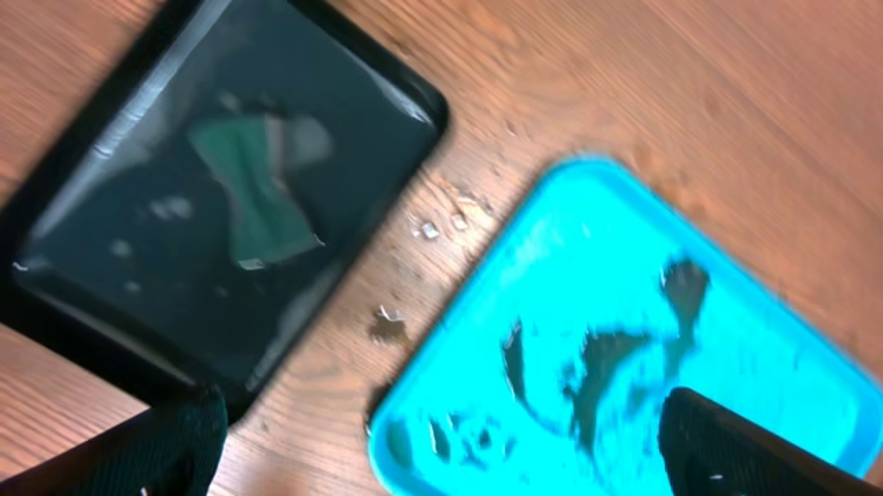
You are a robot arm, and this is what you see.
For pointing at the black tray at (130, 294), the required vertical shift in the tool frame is down.
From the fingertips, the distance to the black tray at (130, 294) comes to 29.1 centimeters.
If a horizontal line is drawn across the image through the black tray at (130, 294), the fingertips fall below it.
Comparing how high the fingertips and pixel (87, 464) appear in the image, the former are higher.
